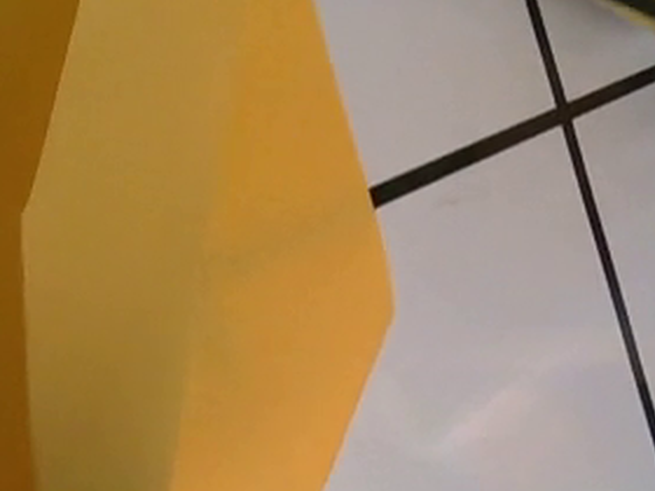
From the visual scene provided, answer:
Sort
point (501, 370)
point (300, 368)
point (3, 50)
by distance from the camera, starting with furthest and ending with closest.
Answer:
point (501, 370) > point (300, 368) > point (3, 50)

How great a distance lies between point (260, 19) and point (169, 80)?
2.3 centimetres

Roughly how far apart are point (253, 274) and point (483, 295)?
5.3cm

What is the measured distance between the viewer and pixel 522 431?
186mm

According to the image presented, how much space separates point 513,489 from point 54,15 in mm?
121

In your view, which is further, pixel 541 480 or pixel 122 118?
pixel 541 480

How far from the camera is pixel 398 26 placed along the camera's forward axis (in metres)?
0.176

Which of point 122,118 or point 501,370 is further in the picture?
point 501,370

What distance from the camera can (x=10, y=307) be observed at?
129mm

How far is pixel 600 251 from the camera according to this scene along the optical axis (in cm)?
20.5

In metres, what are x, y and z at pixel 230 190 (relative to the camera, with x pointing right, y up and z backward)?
(-0.015, 0.008, -0.151)

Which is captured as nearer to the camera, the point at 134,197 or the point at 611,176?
the point at 134,197

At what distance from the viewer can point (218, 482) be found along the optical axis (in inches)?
5.69

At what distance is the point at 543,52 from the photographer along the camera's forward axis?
0.199 meters

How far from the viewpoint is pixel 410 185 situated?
0.174 m

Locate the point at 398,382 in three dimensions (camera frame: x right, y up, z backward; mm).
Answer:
(13, -25, -168)

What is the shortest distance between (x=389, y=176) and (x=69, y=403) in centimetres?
7.2

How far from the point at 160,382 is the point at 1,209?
1.27 inches

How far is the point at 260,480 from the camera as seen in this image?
0.149m

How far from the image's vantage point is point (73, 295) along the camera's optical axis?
0.130 m

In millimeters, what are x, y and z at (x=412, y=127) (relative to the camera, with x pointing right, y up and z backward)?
(16, 22, -175)

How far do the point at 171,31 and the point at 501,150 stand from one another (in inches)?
2.97

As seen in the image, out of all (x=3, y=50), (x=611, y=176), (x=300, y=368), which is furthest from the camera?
(x=611, y=176)
